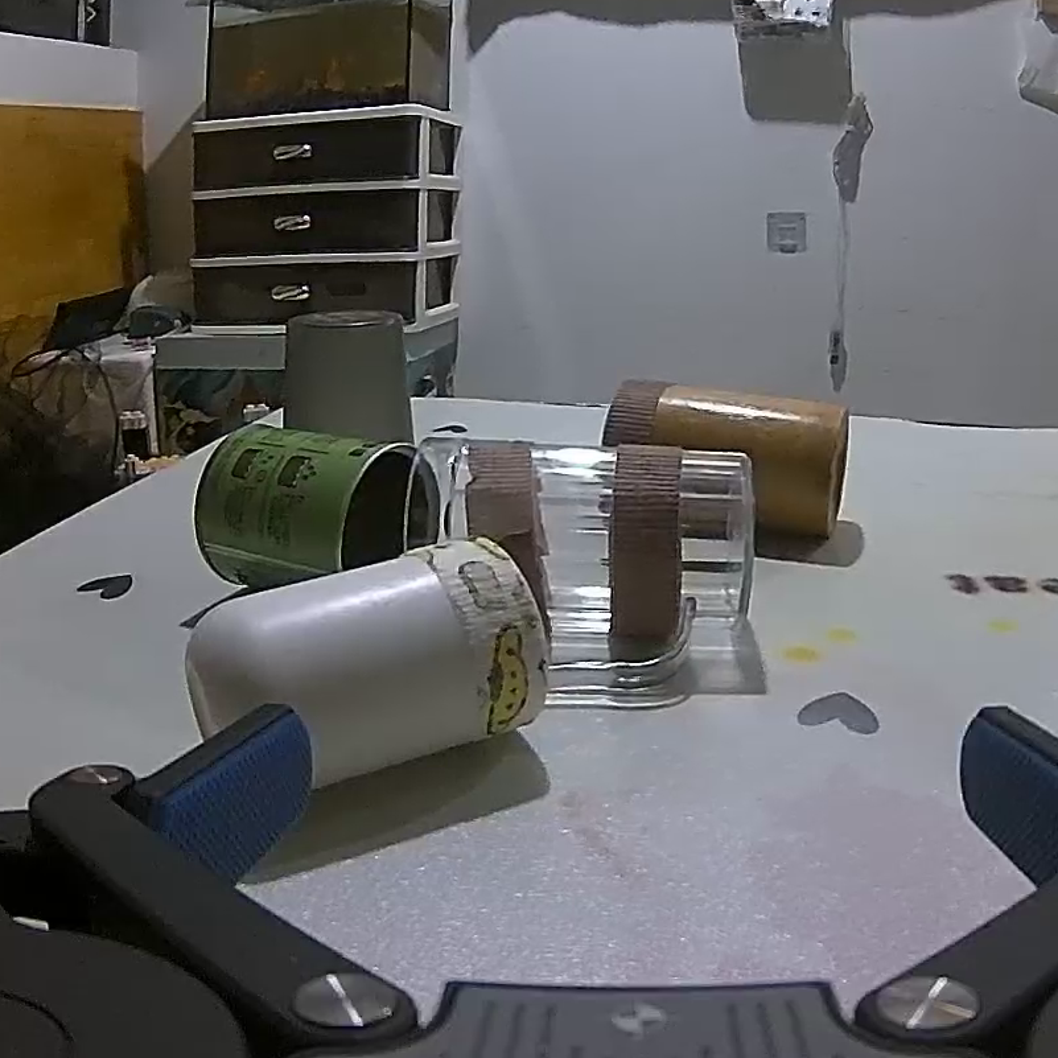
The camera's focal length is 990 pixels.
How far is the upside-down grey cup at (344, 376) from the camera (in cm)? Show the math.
Actual size ≈ 6.2 cm
Opposite edges: (284, 376), (407, 376)
Size in the image = 407 - 284 = 123 px
Distance from the camera = focal length · actual size / size in the image = 990 · 6.2 / 123 = 49.9 cm
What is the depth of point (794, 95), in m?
1.276
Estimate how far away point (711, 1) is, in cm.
124.7
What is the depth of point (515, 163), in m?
1.350
